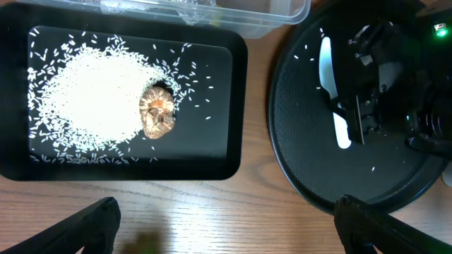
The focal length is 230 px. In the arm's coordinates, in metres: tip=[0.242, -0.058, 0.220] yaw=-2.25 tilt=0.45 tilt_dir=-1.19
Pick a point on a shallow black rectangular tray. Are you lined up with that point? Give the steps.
Shallow black rectangular tray: pixel (198, 150)
Going straight down, the gripper lands at: (189, 139)
Gap right in the image ~ 0.013 m
Gap up in the image ~ -0.016 m
Image right, in the arm's axes = (cos(yaw), sin(yaw)) = (cos(-2.25), sin(-2.25)) = (-0.628, -0.778)
Image up, in the arm's axes = (-sin(yaw), cos(yaw)) = (0.778, -0.628)
Move = gap right * image right + gap up * image up = 0.013 * (-0.628, -0.778) + (-0.016) * (0.778, -0.628) = (-0.021, 0.000) m
Goal = tip + move = (0.242, -0.058) + (-0.021, 0.000) = (0.221, -0.058) m
Distance to move = sqrt((-0.021)**2 + 0.000**2) = 0.021 m
Lined up (within 0.02 m)? 0.021 >= 0.02, so no
